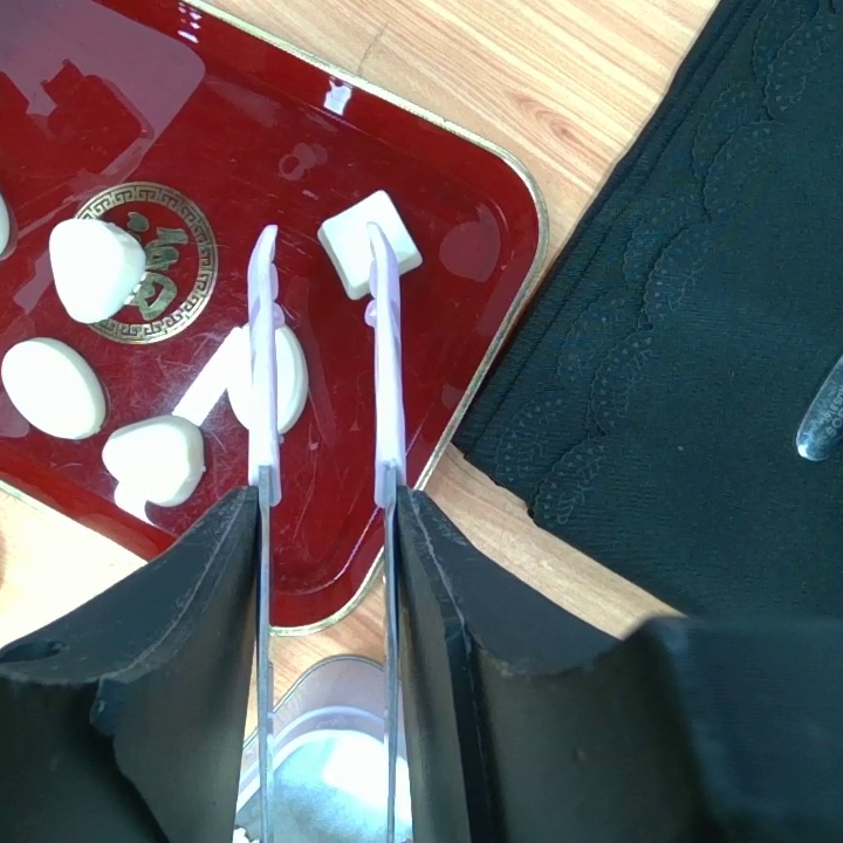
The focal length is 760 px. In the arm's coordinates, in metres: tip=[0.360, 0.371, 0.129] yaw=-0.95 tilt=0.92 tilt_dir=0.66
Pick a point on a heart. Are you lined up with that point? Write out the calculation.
Heart: at (153, 459)
Where the gripper would land if it went straight down: (344, 482)
Offset right in the image ~ -0.061 m
Offset up in the image ~ 0.008 m
Image right, in the arm's axes = (cos(yaw), sin(yaw)) = (cos(-0.95), sin(-0.95)) = (0.582, -0.813)
Image up, in the arm's axes = (-sin(yaw), cos(yaw)) = (0.813, 0.582)
Move = offset right * image right + offset up * image up = -0.061 * (0.582, -0.813) + 0.008 * (0.813, 0.582) = (-0.029, 0.054) m
Target = tip + move = (0.360, 0.371) + (-0.029, 0.054) = (0.331, 0.425) m
Distance to move = sqrt((-0.029)**2 + 0.054**2) = 0.061 m
Lined up (within 0.02 m)? 0.061 >= 0.02, so no
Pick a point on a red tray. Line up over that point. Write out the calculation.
Red tray: at (25, 89)
Where the gripper would land if it went straight down: (344, 482)
Offset right in the image ~ -0.108 m
Offset up in the image ~ 0.136 m
Image right, in the arm's axes = (cos(yaw), sin(yaw)) = (cos(-0.95), sin(-0.95)) = (0.582, -0.813)
Image up, in the arm's axes = (-sin(yaw), cos(yaw)) = (0.813, 0.582)
Move = offset right * image right + offset up * image up = -0.108 * (0.582, -0.813) + 0.136 * (0.813, 0.582) = (0.048, 0.167) m
Target = tip + move = (0.360, 0.371) + (0.048, 0.167) = (0.408, 0.538) m
Distance to move = sqrt(0.048**2 + 0.167**2) = 0.174 m
Lined up already (within 0.02 m)? 0.174 >= 0.02, so no
